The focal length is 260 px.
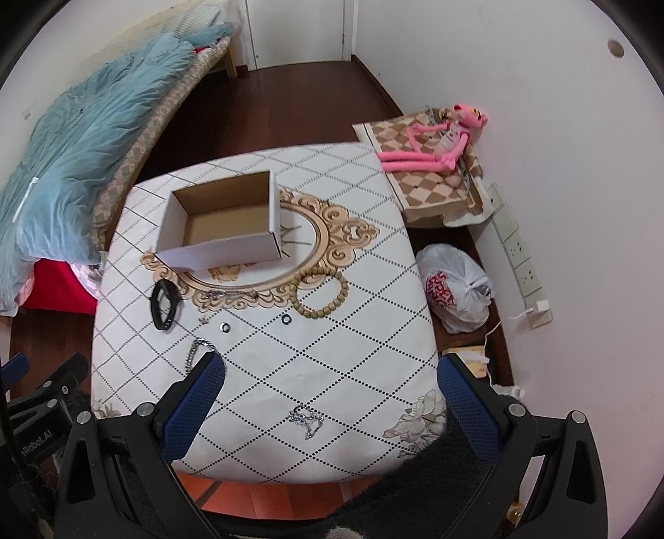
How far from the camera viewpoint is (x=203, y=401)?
0.084 meters

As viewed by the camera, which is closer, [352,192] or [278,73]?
[352,192]

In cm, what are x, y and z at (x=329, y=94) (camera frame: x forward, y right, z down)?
(139.7, -0.4, -127.5)

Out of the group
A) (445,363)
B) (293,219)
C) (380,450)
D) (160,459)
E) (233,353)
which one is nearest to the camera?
(160,459)

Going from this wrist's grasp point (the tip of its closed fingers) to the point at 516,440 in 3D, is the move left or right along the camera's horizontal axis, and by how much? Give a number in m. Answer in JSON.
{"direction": "right", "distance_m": 0.052}

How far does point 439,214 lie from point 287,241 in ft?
1.729

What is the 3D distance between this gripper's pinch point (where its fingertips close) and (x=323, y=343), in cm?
20.3

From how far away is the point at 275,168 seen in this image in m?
0.454

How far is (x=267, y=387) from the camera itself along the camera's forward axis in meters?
0.303

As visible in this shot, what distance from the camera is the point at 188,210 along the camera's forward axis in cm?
39.4

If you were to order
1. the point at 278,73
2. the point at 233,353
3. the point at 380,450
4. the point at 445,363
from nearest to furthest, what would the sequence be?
the point at 445,363 → the point at 380,450 → the point at 233,353 → the point at 278,73

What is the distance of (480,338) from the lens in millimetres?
749

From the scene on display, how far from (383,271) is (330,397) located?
0.625ft

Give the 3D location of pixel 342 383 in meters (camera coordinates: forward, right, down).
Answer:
(0.306, 0.015, 0.128)

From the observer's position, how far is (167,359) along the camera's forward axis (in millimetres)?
310

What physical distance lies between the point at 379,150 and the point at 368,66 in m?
1.391

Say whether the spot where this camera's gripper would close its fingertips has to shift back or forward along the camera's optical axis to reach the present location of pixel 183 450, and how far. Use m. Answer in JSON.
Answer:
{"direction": "back", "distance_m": 0.066}

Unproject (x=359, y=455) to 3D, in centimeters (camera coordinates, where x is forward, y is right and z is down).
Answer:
(26.7, 3.6, 21.8)

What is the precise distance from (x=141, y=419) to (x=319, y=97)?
182.4cm

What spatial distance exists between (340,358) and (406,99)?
137.4cm

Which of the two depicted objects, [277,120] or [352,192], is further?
[277,120]

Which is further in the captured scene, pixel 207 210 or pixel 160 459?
pixel 207 210

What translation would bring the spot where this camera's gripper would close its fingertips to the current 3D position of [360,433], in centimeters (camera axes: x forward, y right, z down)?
(15.0, 3.7, 15.3)

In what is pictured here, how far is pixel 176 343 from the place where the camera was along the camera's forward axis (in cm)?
32.0

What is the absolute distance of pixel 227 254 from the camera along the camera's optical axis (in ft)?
1.110

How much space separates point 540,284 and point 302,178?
64.5 cm

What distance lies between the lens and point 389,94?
126.4 cm
